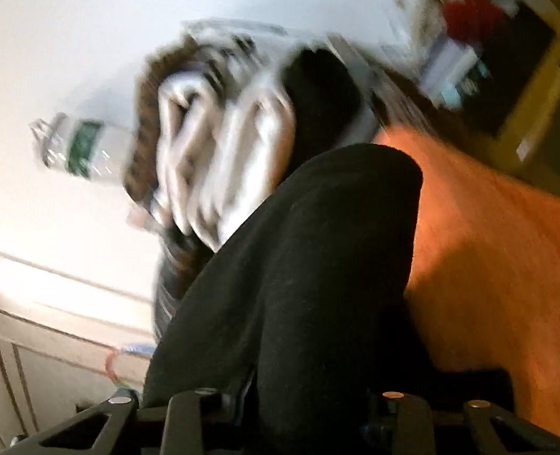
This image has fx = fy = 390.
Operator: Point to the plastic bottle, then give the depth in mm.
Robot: (83, 149), 1012 mm
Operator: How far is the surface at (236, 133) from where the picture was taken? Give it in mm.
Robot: That's 448 mm.
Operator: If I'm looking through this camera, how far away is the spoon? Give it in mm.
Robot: I can't answer that: there isn't a spoon in the photo.
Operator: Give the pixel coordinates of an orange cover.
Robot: (538, 287)
